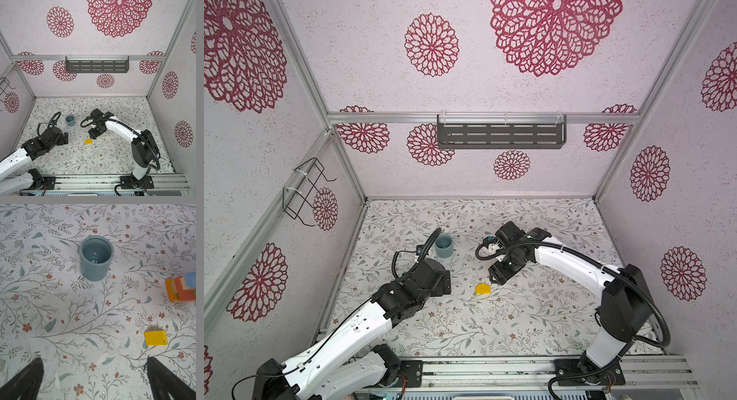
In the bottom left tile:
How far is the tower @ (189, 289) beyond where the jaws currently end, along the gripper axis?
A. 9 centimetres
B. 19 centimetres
B
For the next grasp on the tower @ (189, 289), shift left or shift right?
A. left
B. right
B
